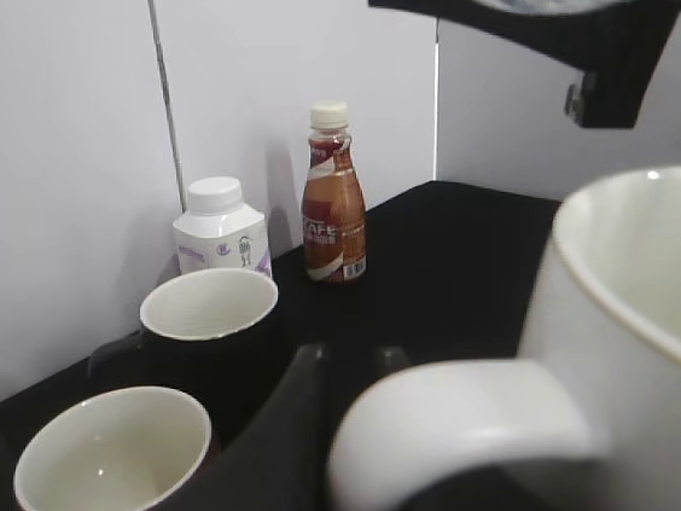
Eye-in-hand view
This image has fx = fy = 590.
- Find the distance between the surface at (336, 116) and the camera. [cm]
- 46.0 centimetres
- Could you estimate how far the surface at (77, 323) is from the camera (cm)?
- 43.9 centimetres
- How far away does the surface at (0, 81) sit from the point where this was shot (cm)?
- 35.5 centimetres
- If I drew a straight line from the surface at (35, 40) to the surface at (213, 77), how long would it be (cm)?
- 13.6 centimetres
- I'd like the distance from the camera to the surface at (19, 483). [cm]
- 22.8 centimetres
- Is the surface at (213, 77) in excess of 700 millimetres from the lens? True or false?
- false
